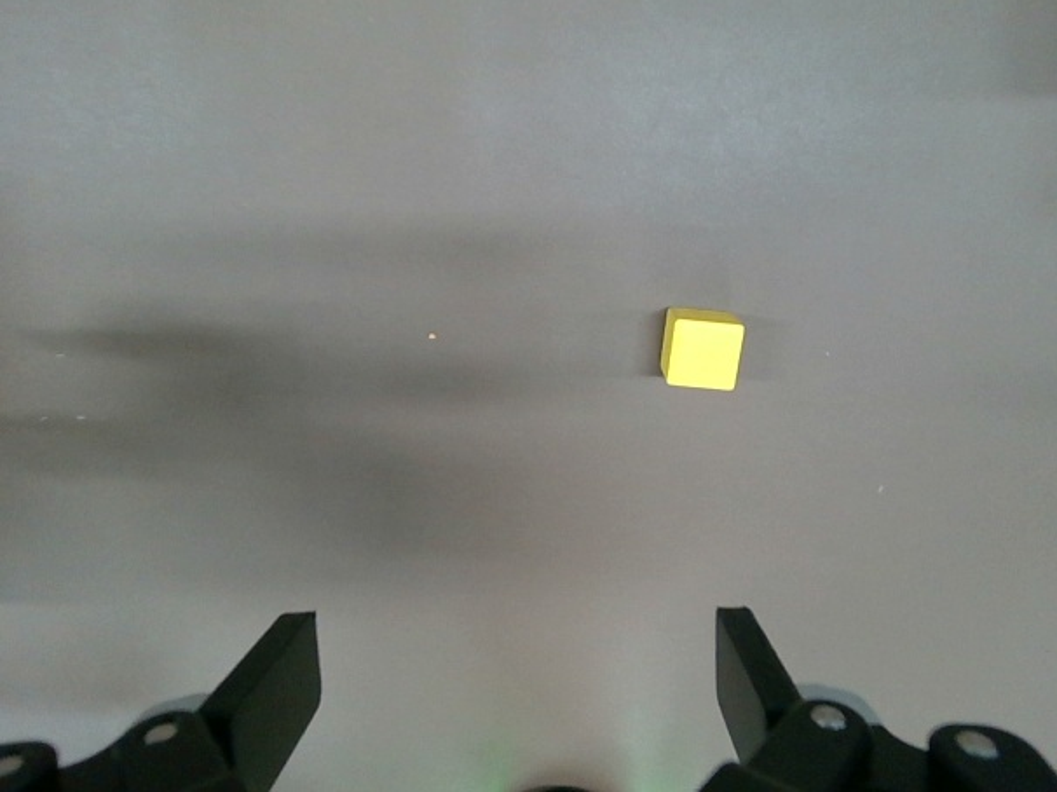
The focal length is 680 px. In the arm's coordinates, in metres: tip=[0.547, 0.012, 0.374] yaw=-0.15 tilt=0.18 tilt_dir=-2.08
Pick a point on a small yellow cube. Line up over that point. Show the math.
Small yellow cube: pixel (703, 339)
Spot straight below the gripper: (574, 316)
Gap right in the image: about 0.093 m
Gap up in the image: about -0.007 m
Image right, in the arm's axes = (cos(yaw), sin(yaw)) = (cos(-0.15), sin(-0.15)) = (0.989, -0.149)
Image up, in the arm's axes = (-sin(yaw), cos(yaw)) = (0.149, 0.989)
Move = gap right * image right + gap up * image up = 0.093 * (0.989, -0.149) + (-0.007) * (0.149, 0.989) = (0.091, -0.021) m
New position = tip + move = (0.547, 0.012) + (0.091, -0.021) = (0.638, -0.009) m
Length of the move = sqrt(0.091^2 + (-0.021)^2) = 0.093 m
Lined up already (within 0.02 m)? 0.093 >= 0.02, so no
